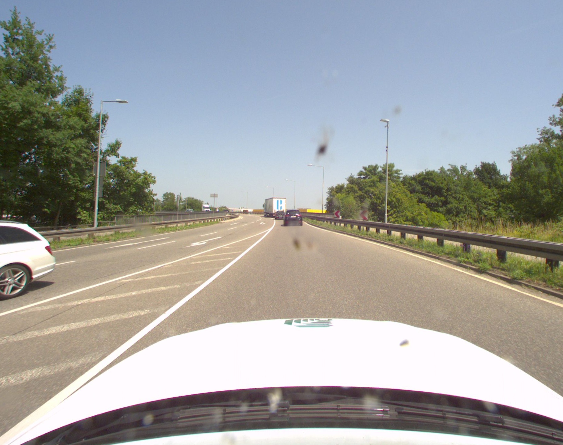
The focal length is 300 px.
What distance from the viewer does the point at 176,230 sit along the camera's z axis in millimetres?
23978

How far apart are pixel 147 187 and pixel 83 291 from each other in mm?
21685

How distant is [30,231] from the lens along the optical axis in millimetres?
6400

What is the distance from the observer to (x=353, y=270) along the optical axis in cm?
723

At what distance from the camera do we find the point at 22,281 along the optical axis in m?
6.03

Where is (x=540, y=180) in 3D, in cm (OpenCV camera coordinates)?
(3326, -525, 3499)

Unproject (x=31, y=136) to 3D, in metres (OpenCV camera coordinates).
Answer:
(-12.04, -4.15, 15.15)

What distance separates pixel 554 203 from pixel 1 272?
4725 cm

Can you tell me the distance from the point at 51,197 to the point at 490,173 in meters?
62.9

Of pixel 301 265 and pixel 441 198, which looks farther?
pixel 441 198

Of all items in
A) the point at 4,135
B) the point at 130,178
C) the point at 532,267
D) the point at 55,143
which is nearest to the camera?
the point at 532,267

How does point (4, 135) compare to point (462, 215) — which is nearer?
point (4, 135)

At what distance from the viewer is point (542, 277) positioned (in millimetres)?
5418

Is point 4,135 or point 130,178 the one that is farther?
point 130,178

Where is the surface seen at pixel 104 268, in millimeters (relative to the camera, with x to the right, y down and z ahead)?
(-4774, 1221, 8567)

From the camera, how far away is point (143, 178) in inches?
1012

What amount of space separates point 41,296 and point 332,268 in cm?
597

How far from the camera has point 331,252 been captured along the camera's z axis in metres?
10.5

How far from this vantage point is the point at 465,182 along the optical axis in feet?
143

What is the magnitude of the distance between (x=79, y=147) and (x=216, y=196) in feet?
68.3

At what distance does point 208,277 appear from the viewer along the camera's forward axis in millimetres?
7007

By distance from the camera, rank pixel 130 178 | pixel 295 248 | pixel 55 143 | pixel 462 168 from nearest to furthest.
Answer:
pixel 295 248, pixel 55 143, pixel 130 178, pixel 462 168

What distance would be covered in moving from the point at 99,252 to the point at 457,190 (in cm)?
4126
